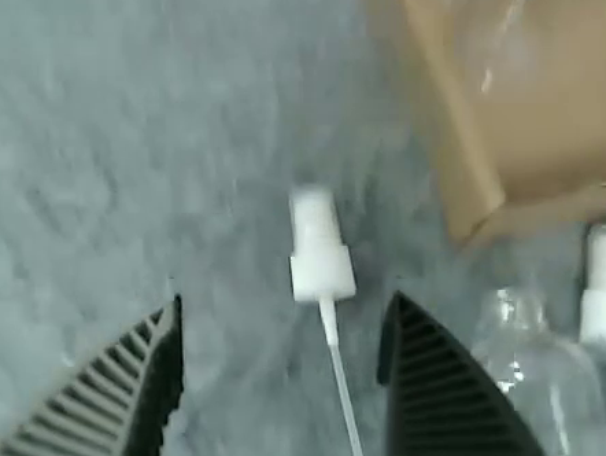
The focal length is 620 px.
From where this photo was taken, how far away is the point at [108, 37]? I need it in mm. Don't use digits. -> Two hundred sixty-three millimetres
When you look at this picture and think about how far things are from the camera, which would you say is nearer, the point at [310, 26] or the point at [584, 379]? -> The point at [584, 379]
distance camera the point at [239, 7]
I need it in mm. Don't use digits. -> Two hundred sixty-four millimetres
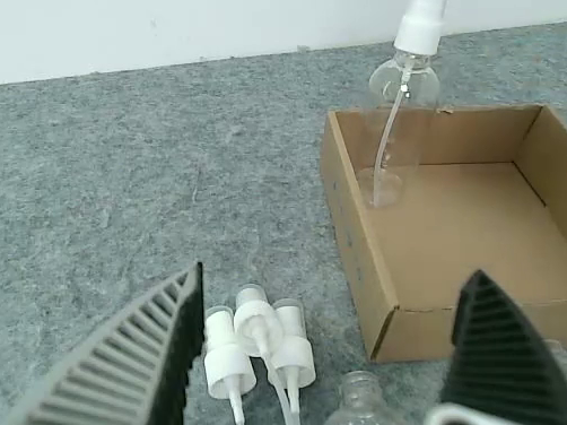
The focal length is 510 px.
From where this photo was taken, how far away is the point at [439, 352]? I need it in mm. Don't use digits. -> Two hundred eighty-three millimetres
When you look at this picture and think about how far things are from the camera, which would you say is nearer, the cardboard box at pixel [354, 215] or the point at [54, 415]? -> The point at [54, 415]
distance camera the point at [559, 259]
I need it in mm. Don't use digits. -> Three hundred fifty-three millimetres
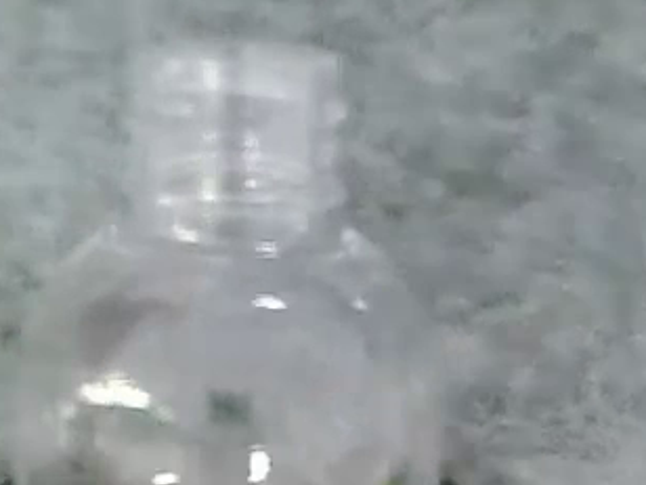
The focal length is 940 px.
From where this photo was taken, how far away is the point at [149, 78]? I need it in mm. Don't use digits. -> One hundred one millimetres
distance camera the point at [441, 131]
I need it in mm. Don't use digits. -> One hundred six millimetres
